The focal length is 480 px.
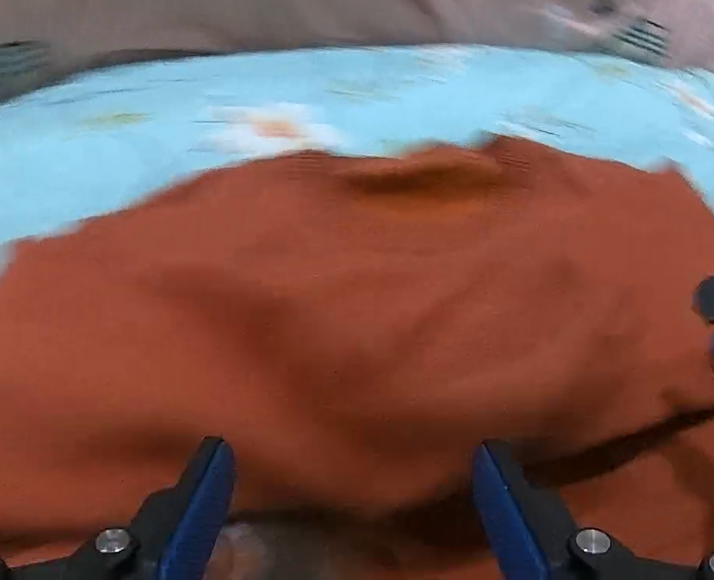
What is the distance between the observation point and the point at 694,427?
0.17m

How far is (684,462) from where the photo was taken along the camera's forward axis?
0.513 ft

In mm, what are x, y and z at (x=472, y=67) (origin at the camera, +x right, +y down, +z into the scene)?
(124, -240, 466)

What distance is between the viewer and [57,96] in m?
0.38

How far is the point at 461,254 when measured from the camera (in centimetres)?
22.3

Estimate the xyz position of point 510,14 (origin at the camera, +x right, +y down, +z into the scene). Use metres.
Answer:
(0.188, -0.340, 0.497)

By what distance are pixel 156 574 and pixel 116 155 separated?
337 mm

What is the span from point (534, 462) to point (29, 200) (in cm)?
35.0

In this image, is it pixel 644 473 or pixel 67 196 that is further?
pixel 67 196

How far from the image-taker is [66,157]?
31.8 centimetres

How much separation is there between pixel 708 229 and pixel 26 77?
25.12 inches

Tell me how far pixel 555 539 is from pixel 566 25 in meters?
0.64

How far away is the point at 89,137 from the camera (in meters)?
0.34

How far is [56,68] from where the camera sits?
15.45 inches

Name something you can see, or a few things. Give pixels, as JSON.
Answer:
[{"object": "orange sweater", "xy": [361, 312]}]

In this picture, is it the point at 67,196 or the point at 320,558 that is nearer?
the point at 320,558

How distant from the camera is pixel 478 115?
39.2cm

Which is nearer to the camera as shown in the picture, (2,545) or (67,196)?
(2,545)
